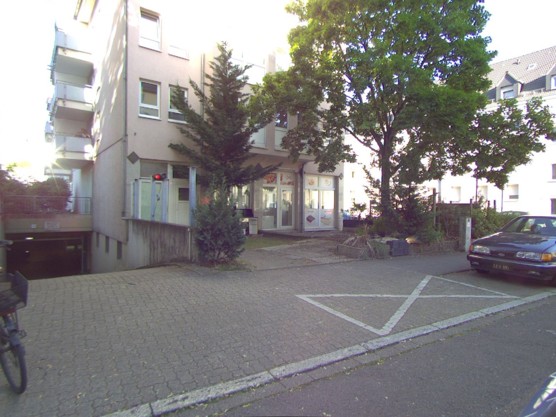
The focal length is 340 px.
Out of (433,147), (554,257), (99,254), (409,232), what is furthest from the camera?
(99,254)

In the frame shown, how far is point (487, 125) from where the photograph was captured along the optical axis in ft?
38.6

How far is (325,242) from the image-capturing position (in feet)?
38.5

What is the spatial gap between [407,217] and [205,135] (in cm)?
736

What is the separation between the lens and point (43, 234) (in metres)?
20.9

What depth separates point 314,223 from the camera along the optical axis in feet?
63.9

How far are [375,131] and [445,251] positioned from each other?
5.58m

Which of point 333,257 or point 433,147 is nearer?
point 333,257

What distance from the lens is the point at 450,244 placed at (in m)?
11.2

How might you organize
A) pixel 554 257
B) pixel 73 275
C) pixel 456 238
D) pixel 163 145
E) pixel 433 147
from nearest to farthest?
pixel 554 257, pixel 456 238, pixel 163 145, pixel 433 147, pixel 73 275

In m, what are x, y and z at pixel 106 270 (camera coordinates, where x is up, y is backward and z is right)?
(-2.88, -16.92, -8.30)

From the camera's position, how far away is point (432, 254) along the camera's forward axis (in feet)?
33.7

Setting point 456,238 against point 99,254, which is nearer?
point 456,238

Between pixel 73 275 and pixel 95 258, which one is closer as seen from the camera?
pixel 95 258

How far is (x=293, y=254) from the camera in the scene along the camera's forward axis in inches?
374

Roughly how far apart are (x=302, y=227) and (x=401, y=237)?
8.49 metres

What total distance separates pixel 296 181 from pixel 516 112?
10083 mm

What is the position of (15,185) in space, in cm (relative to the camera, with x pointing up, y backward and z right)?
(118, -1886, -1414)

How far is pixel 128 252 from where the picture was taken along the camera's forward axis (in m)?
13.3

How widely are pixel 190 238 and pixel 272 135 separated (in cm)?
914

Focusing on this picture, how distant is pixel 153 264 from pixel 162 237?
30.0 inches

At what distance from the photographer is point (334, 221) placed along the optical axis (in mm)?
20432

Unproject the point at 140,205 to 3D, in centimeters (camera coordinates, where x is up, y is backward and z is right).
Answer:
(10, -1394, -550)
